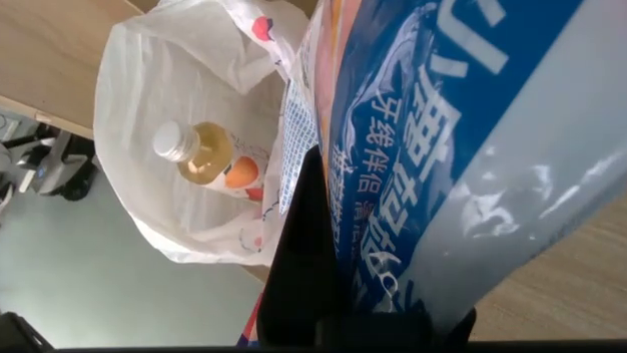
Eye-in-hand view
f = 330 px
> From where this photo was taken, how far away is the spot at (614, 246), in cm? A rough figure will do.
About 27 centimeters
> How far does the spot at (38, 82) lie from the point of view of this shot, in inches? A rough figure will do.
About 23 inches
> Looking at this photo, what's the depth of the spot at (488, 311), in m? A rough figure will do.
About 0.30 meters
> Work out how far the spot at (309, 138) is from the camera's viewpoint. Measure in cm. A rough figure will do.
About 11 centimeters
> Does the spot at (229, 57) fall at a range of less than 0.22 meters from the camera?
No
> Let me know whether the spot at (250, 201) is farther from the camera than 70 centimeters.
No
